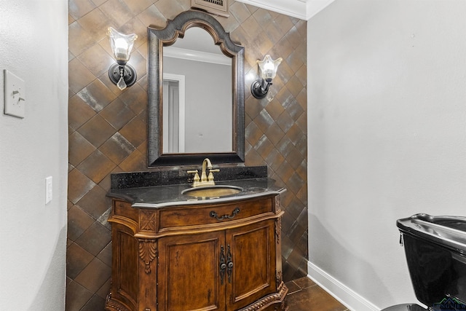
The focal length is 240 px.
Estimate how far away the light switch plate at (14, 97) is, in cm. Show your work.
Edges: (14, 74), (14, 116)
Actual size: about 13.6 cm
Size in the image = 116 - 74 = 42 px
Depth = focal length * actual size / size in the image = 240 * 13.6 / 42 = 77.7 cm
